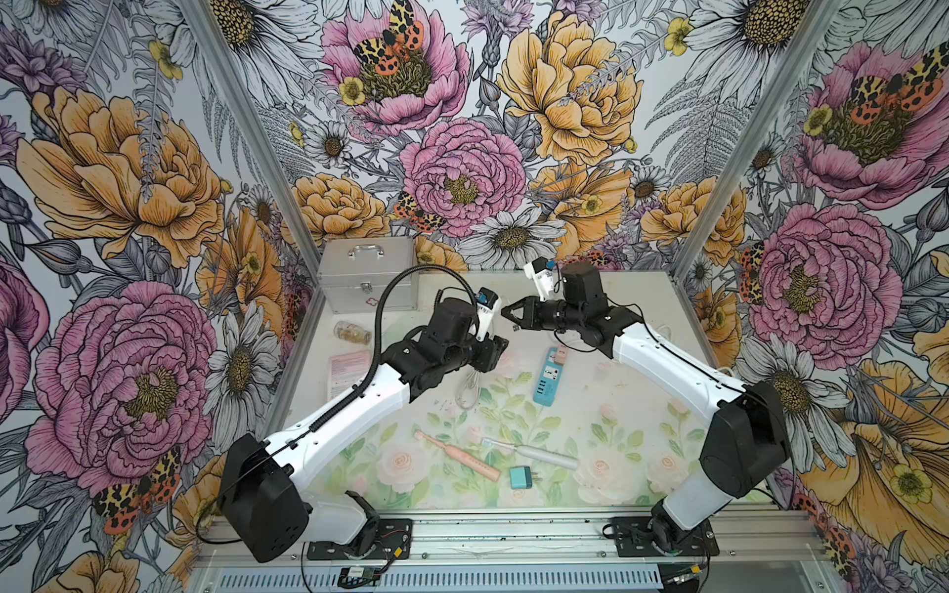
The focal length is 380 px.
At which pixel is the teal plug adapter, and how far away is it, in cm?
(521, 477), 81.3 cm
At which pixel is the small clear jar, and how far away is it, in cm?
(343, 330), 104.6 cm
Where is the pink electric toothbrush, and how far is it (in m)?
(484, 468), 0.826 m
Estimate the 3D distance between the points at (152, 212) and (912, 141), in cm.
123.7
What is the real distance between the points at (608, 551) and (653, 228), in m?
0.877
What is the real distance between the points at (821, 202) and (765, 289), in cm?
22.4
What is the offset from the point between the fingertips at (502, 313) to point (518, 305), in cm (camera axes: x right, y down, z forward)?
3.1, -1.7, -3.7
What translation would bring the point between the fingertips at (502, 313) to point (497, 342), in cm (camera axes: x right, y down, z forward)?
-1.3, 5.4, -11.1
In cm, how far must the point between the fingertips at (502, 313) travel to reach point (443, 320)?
25.7
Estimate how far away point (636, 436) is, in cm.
89.7
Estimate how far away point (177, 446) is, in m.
0.689
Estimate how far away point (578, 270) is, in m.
0.659
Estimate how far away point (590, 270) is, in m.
0.642
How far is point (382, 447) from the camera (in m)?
0.879
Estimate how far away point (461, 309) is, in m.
0.597
